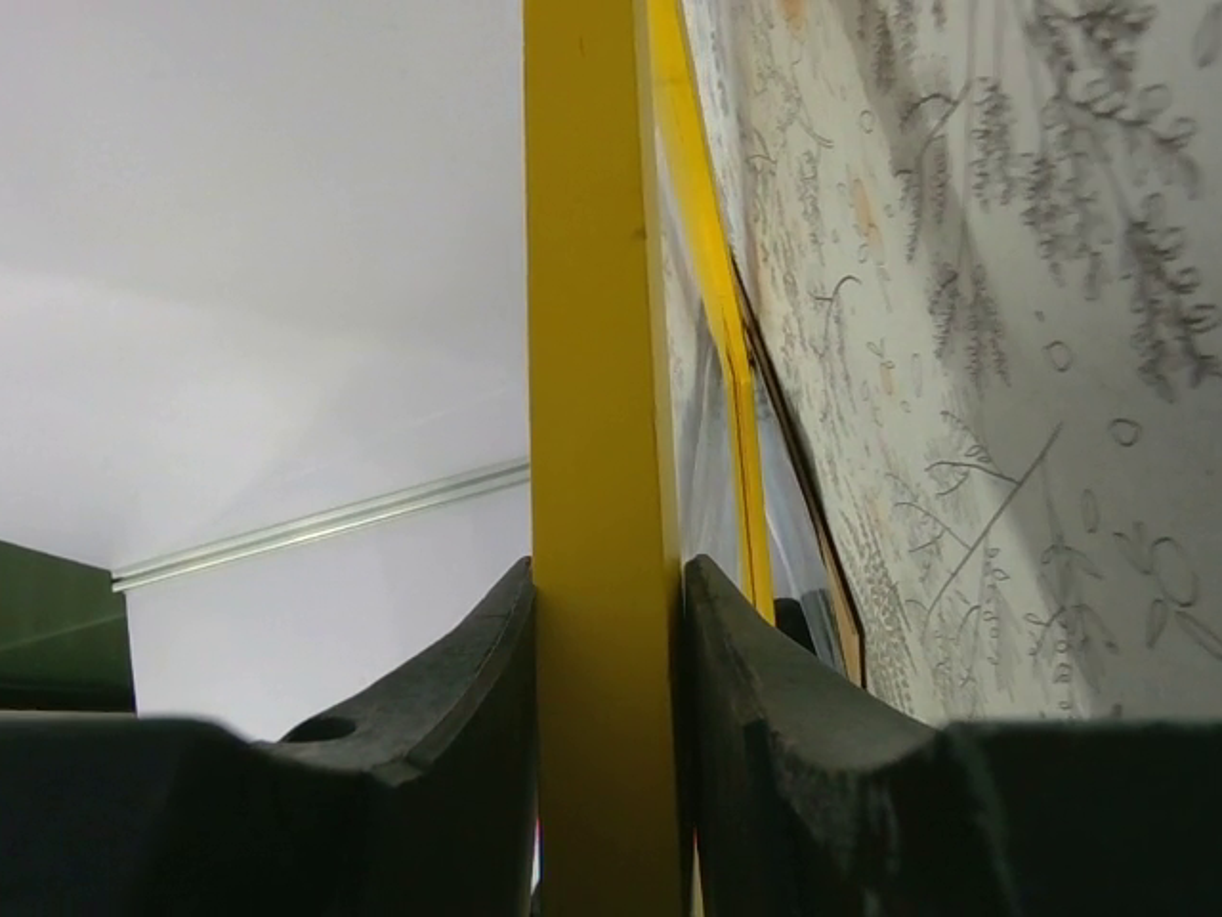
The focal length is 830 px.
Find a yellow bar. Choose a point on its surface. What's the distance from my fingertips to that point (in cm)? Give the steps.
Where the fingertips would meet: pixel (616, 569), depth ≈ 14.9 cm
Yellow bar: pixel (598, 362), depth ≈ 11.9 cm
Forward = object depth - fingertip depth = 11.9 - 14.9 = -3.0 cm
Right of the fingertips ≈ -0.2 cm
Down from the fingertips ≈ -3.4 cm
Distance = √(forward² + right² + down²) = √((-3.0)² + (-0.2)² + (-3.4)²) = 4.5 cm
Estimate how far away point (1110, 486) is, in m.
0.10
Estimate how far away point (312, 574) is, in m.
1.16
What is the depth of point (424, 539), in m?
1.14
